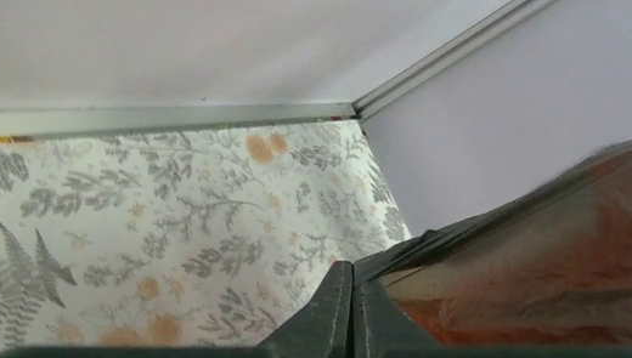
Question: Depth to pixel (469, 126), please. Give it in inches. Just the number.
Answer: 31.7

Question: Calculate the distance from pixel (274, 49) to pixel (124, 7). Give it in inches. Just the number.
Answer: 7.6

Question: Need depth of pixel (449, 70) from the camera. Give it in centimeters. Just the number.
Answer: 81.0

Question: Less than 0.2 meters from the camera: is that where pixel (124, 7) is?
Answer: No.

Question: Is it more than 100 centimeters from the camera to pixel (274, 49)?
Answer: No.

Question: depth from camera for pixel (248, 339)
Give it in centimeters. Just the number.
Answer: 49.2

